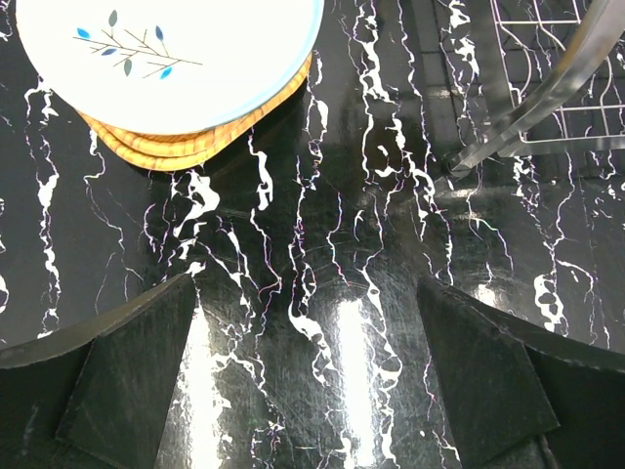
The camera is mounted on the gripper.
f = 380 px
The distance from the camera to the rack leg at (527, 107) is 0.24 meters.
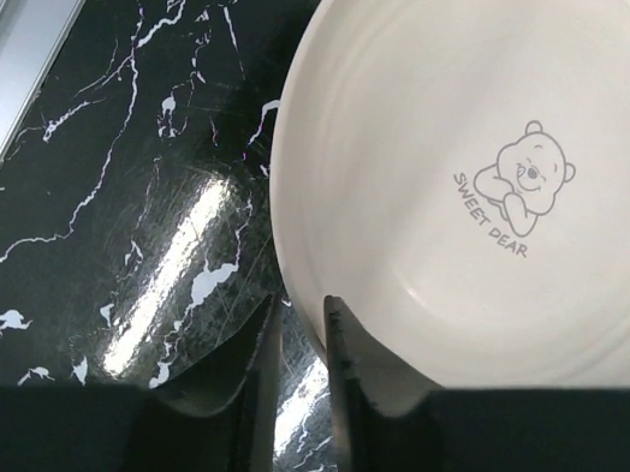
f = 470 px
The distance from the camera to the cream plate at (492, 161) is 0.18 meters.
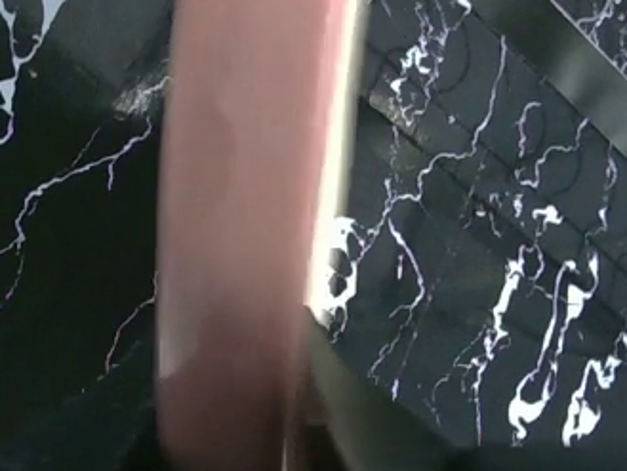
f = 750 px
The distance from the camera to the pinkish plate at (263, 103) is 0.08 meters.
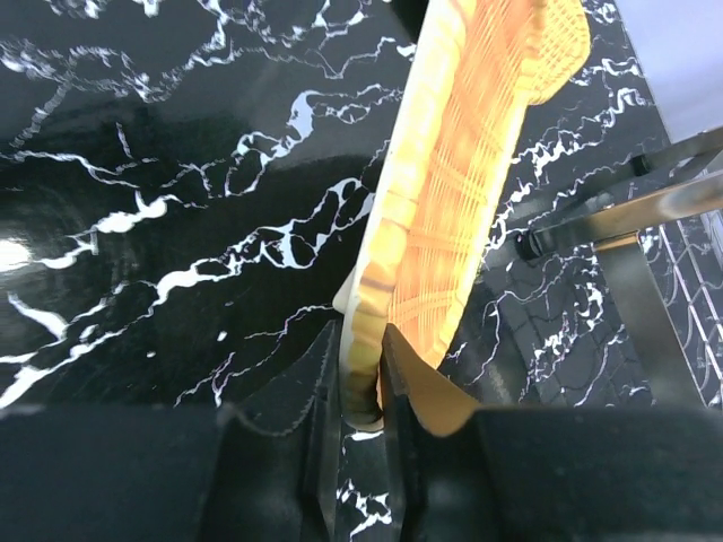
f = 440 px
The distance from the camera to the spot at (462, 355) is 0.28 meters.
